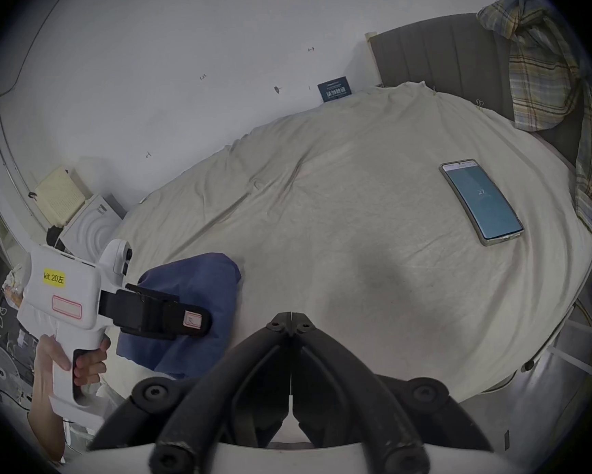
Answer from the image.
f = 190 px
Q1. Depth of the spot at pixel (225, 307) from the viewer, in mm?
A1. About 222 millimeters

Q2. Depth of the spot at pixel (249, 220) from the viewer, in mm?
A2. About 361 millimeters

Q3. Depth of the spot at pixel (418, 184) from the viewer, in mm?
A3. About 255 millimeters

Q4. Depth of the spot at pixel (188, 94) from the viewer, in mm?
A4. About 812 millimeters

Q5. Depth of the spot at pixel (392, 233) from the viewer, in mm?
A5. About 228 millimeters

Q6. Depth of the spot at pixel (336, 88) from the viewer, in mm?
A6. About 878 millimeters

